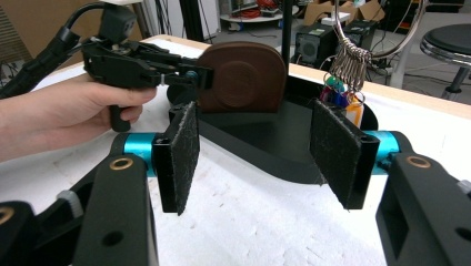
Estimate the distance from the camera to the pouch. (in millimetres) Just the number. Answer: 277
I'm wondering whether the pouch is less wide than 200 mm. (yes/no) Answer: Yes
